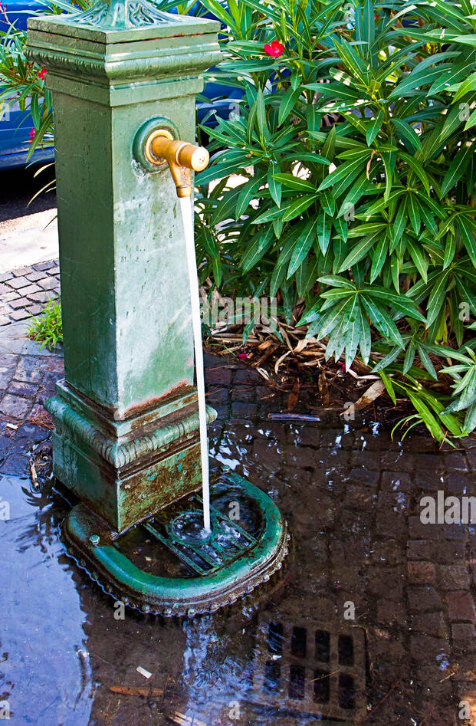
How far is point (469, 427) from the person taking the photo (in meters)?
3.12

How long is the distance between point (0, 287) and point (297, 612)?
2621mm

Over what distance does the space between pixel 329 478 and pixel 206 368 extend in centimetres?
95

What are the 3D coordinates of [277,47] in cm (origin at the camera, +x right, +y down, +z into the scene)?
(14, -112, 280)

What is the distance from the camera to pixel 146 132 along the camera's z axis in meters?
2.24

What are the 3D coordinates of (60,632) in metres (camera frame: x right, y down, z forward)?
(-0.53, 0.81, 2.39)

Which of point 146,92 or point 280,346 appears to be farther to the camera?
point 280,346

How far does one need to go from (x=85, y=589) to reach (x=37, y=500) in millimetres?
492

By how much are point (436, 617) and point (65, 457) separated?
4.50 feet

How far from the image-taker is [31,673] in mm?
2257

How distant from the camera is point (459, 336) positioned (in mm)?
3164

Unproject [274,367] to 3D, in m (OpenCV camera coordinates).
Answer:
(0.17, 0.02, 3.73)

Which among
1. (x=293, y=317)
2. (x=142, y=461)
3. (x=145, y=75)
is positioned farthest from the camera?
(x=293, y=317)

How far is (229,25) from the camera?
3.00m

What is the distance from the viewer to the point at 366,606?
8.35ft

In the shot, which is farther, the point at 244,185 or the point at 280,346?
the point at 280,346

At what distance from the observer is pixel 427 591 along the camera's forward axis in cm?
261

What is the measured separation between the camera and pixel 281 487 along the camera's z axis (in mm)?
3032

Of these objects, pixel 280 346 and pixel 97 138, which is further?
pixel 280 346

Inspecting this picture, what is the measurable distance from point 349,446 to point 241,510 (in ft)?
2.14

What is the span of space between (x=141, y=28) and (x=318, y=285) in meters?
1.42

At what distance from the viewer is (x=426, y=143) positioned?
281cm

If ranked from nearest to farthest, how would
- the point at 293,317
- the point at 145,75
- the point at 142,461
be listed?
the point at 145,75
the point at 142,461
the point at 293,317
